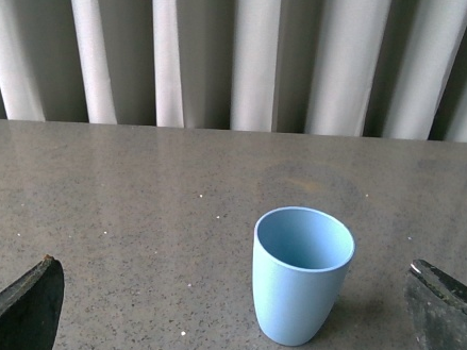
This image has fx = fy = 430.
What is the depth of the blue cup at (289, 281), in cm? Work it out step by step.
Real size ≈ 11.8 cm
Endpoints: (269, 337), (315, 210)
Size in pixels = √((315 − 269)² + (337 − 210)²) = 135 px
Depth = focal length × real size ÷ size in pixels = 430 × 11.8 ÷ 135 = 37.6 cm
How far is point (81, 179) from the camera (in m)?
0.60
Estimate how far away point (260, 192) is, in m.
0.58
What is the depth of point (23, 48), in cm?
68.0
